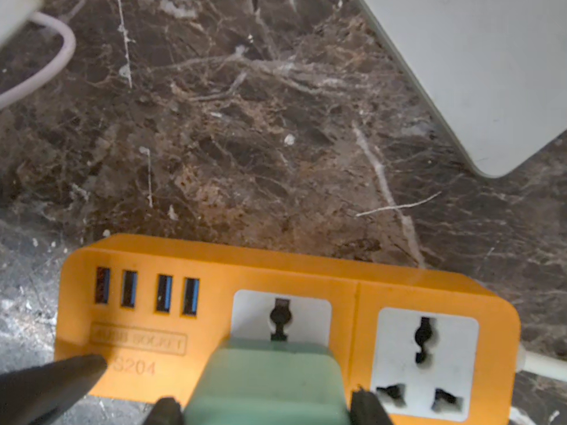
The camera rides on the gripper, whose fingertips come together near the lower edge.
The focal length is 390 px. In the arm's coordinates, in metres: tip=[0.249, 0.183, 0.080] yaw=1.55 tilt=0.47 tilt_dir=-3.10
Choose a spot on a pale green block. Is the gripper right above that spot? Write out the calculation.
Pale green block: pixel (269, 393)
Where the gripper would land: (267, 416)
Gap right in the picture ~ 0.001 m
Gap up in the picture ~ 0.007 m
Picture right, in the arm's axes = (cos(yaw), sin(yaw)) = (cos(1.55), sin(1.55)) = (0.021, 1.000)
Picture up, in the arm's axes = (-sin(yaw), cos(yaw)) = (-1.000, 0.021)
Move = gap right * picture right + gap up * picture up = 0.001 * (0.021, 1.000) + 0.007 * (-1.000, 0.021) = (-0.007, 0.001) m
Goal = tip + move = (0.249, 0.183) + (-0.007, 0.001) = (0.242, 0.184) m
Distance to move = sqrt((-0.007)**2 + 0.001**2) = 0.007 m
Lined up (within 0.02 m)? 0.007 < 0.02, so yes
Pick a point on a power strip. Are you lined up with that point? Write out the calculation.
Power strip: pixel (420, 335)
Where the gripper would land: (267, 416)
Gap right in the picture ~ 0.052 m
Gap up in the picture ~ 0.005 m
Picture right, in the arm's axes = (cos(yaw), sin(yaw)) = (cos(1.55), sin(1.55)) = (0.021, 1.000)
Picture up, in the arm's axes = (-sin(yaw), cos(yaw)) = (-1.000, 0.021)
Move = gap right * picture right + gap up * picture up = 0.052 * (0.021, 1.000) + 0.005 * (-1.000, 0.021) = (-0.004, 0.052) m
Goal = tip + move = (0.249, 0.183) + (-0.004, 0.052) = (0.245, 0.235) m
Distance to move = sqrt((-0.004)**2 + 0.052**2) = 0.052 m
Lined up (within 0.02 m)? 0.052 >= 0.02, so no
